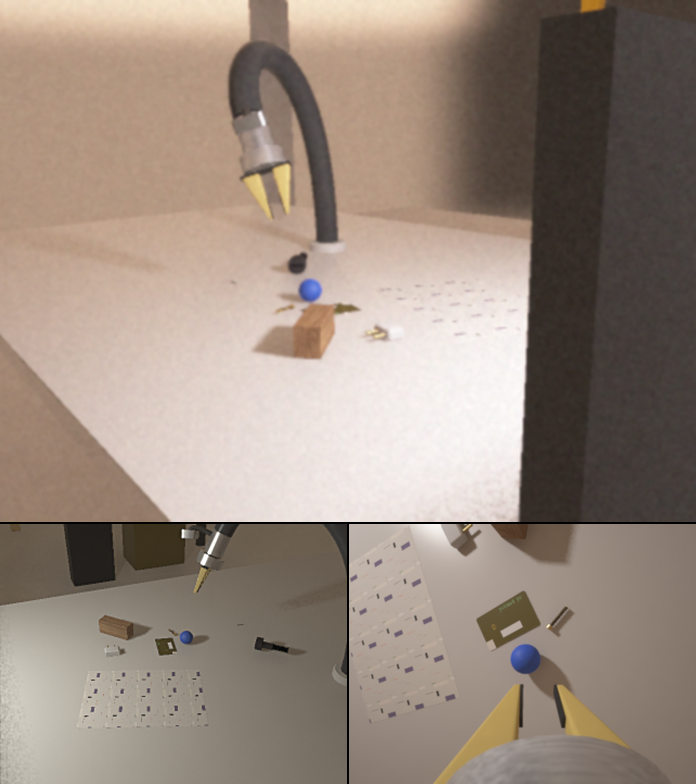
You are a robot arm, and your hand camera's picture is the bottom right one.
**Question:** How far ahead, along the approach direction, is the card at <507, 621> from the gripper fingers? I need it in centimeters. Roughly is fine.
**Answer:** 17

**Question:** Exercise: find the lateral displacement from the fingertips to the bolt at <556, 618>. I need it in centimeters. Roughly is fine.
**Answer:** 3 right

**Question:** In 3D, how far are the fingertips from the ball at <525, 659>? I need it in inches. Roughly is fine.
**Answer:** 4

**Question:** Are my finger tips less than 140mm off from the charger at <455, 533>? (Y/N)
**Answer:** N.

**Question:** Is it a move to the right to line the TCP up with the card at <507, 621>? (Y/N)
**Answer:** N.

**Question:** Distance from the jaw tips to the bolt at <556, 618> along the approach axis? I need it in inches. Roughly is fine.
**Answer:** 6

